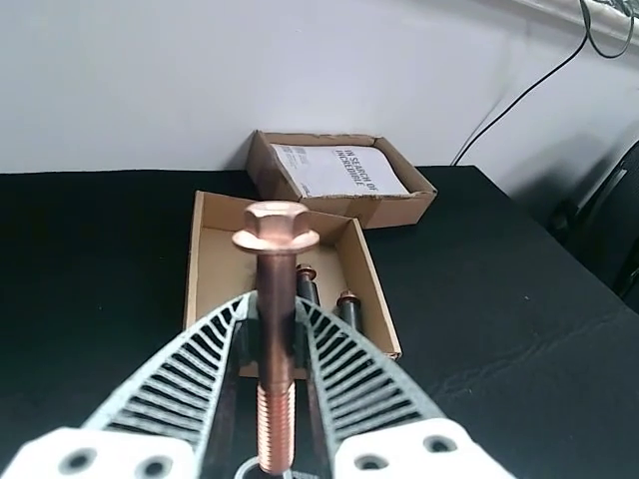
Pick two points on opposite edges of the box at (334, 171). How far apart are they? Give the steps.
Real span ~ 21.6 cm
Opposite edges: (251, 147), (432, 199)
Span in pixels = sqrt((432 - 251)**2 + (199 - 147)**2) = 188 px
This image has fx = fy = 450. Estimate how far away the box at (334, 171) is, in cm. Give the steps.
Depth = focal length * real span / span in pixels = 450 * 21.6 / 188 = 51.7 cm
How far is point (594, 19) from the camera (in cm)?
58.5
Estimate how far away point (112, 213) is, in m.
0.382
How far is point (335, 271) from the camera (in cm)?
42.1
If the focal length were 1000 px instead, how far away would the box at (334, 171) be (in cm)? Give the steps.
Depth = focal length * real span / span in pixels = 1000 * 21.6 / 188 = 114.9 cm
